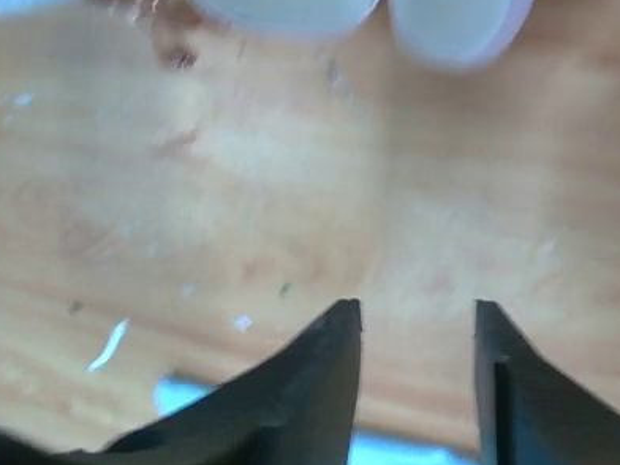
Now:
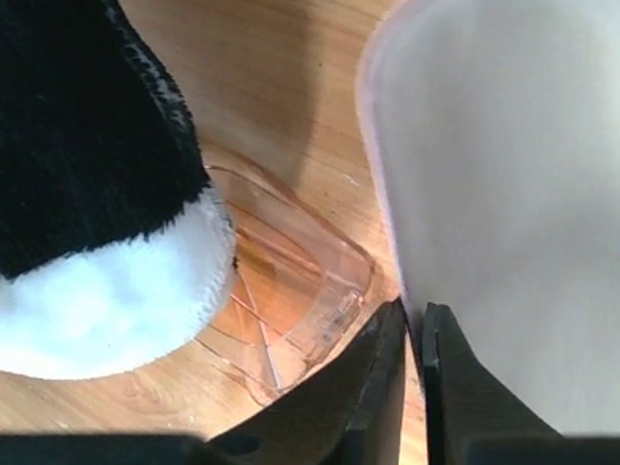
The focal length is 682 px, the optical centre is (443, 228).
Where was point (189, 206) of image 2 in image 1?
out of view
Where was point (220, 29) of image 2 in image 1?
out of view
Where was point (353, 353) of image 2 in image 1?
on the gripper
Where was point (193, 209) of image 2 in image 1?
out of view
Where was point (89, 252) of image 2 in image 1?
out of view
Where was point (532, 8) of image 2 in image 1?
out of view
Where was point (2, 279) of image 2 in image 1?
out of view
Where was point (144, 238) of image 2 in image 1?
out of view
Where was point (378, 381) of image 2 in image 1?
on the gripper
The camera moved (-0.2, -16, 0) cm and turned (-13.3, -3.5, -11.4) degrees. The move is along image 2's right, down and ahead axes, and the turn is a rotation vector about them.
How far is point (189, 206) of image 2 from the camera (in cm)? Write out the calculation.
Same point in image 1: out of view, so can't triangulate
Depth by eye ~ 13.6 cm
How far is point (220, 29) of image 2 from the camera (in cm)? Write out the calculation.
Same point in image 1: out of view, so can't triangulate
Depth by eye ~ 18.5 cm
